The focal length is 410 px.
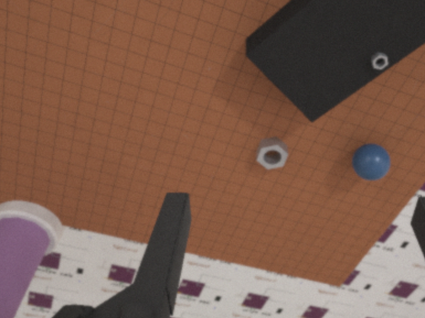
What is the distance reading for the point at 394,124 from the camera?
44.5 cm

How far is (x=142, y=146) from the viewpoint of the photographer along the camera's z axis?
0.491 m

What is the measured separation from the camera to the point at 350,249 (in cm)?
58.2

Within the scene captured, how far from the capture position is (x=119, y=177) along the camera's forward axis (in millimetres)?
523

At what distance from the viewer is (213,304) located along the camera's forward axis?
213.9 centimetres

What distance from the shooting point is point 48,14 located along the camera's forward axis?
399mm

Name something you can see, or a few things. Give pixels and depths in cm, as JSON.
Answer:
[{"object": "box", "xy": [344, 28], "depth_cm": 33.8}, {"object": "nut", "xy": [381, 64], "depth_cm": 35.3}, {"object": "ball", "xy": [371, 162], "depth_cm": 43.4}]

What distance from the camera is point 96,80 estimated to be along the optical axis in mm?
440

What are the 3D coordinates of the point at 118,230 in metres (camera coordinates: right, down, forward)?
(-0.124, 0.095, 0.584)

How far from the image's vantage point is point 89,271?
2018mm
